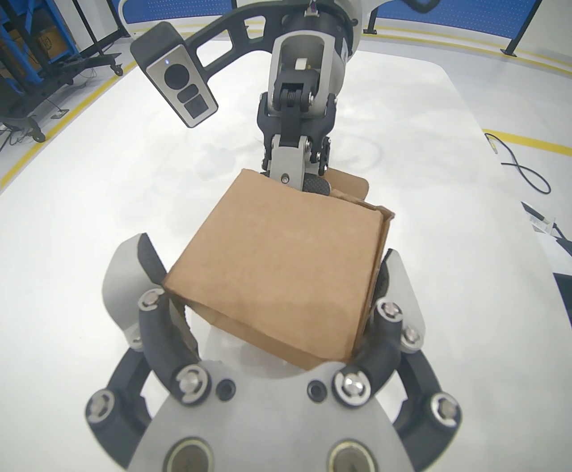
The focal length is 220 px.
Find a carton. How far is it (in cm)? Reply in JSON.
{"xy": [287, 263], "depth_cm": 9.3}
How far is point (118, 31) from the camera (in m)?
2.40
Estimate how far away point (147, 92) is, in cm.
33.4
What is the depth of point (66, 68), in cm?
162.6
